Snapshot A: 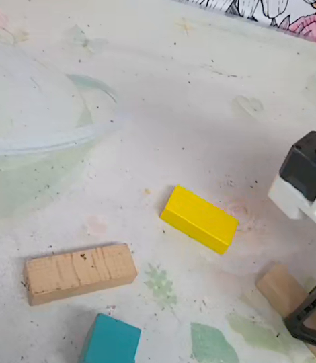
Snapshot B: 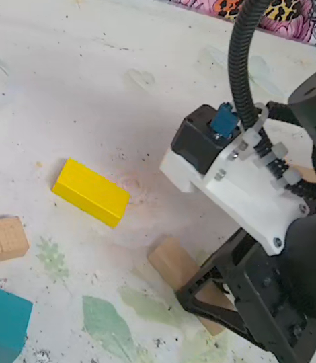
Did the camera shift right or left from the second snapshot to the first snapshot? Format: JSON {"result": "left"}
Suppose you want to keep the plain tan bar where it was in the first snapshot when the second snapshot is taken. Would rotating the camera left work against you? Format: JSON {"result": "no"}
